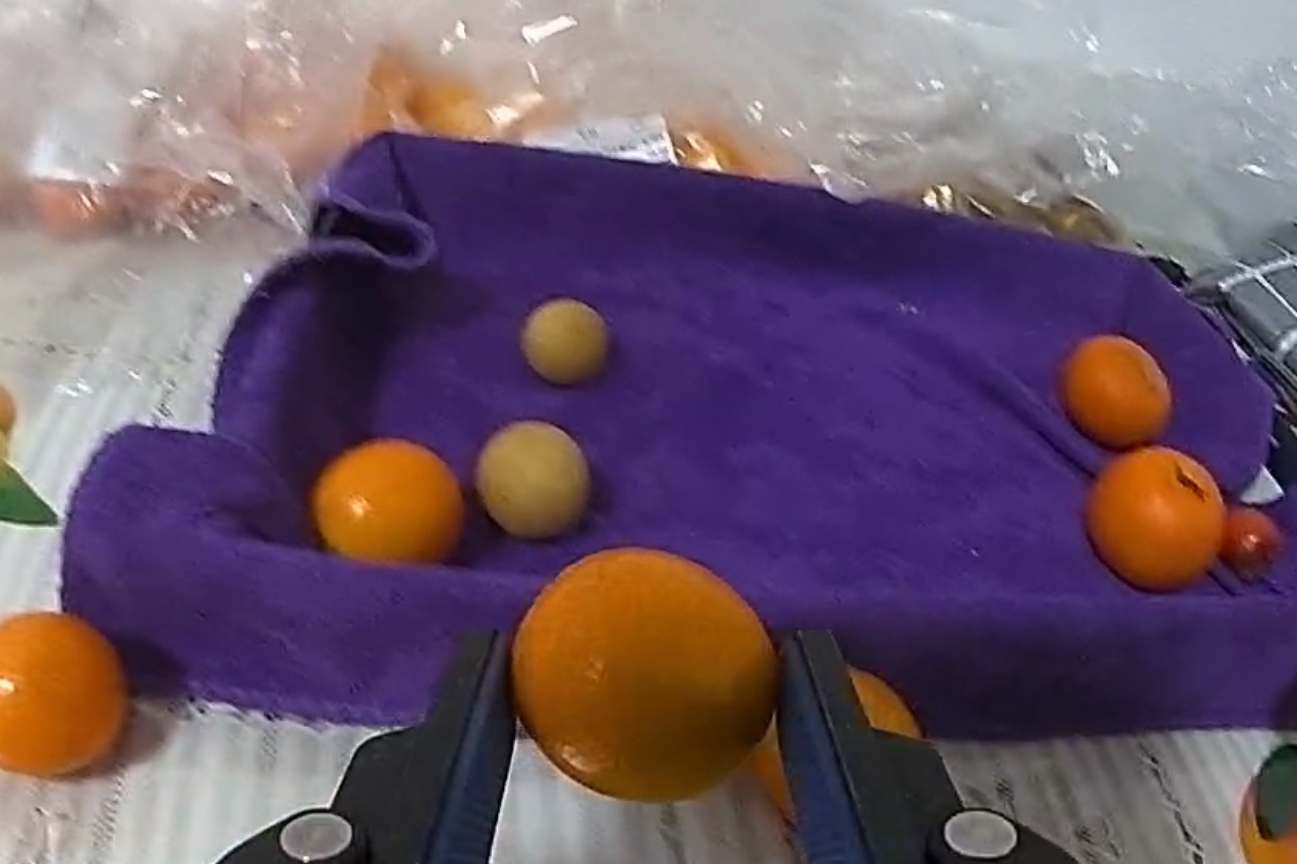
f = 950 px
Using pixel coordinates with the origin at the top-left corner, does the oval orange fruit at (389, 503) have a larger x value than the smooth orange fruit at (645, 678)?
=> no
Swiping on a touchscreen showing this image from the smooth orange fruit at (645, 678) straight over to the oval orange fruit at (389, 503), would the swipe go right or left?
=> left
If this photo were converted to a disparity image with closer points shown lighter, which would be lighter, the smooth orange fruit at (645, 678) or the oval orange fruit at (389, 503)?
=> the smooth orange fruit
If a radar at the camera scanned the scene, which of the smooth orange fruit at (645, 678) or the oval orange fruit at (389, 503) would give the shorter echo delay?
=> the smooth orange fruit
If the image were displayed upside down on a monitor, which of the smooth orange fruit at (645, 678) or the oval orange fruit at (389, 503) would a viewer see further down the screen?
=> the oval orange fruit
